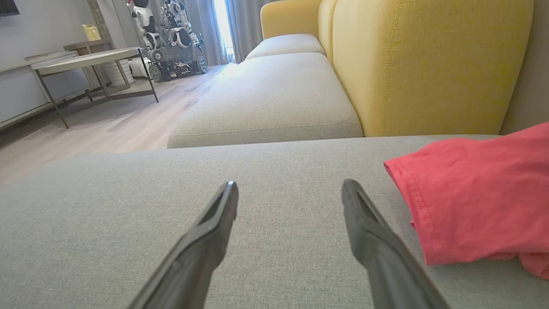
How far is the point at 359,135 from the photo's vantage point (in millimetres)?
706

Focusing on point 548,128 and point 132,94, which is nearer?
point 548,128

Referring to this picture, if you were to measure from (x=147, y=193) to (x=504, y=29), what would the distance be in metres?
0.73

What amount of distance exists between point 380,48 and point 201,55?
3307mm

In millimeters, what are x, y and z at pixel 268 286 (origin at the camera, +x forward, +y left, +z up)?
(243, 6, -127)

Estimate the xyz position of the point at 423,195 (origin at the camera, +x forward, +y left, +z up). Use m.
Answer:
(0.238, -0.143, -0.039)

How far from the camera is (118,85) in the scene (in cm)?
316.8

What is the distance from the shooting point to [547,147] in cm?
22.9

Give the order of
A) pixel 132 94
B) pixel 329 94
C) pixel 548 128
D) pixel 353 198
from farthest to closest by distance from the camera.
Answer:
1. pixel 132 94
2. pixel 329 94
3. pixel 548 128
4. pixel 353 198

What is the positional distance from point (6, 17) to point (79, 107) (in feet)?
2.86

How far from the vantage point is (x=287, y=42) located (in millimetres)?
2199

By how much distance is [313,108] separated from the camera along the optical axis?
2.436ft

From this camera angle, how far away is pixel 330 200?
0.33 metres

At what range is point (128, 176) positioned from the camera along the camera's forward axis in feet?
1.54

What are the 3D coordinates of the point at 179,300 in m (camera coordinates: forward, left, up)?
(0.062, 0.023, -0.036)

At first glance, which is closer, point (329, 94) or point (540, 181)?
point (540, 181)

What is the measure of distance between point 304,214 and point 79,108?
9.654 ft

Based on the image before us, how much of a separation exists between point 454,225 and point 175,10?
387.9 cm

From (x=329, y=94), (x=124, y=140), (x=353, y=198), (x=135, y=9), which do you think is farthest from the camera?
(x=135, y=9)

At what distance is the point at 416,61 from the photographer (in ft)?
1.77

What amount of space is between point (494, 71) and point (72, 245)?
0.81 meters

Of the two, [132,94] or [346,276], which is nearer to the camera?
[346,276]

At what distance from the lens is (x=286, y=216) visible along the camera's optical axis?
314 millimetres
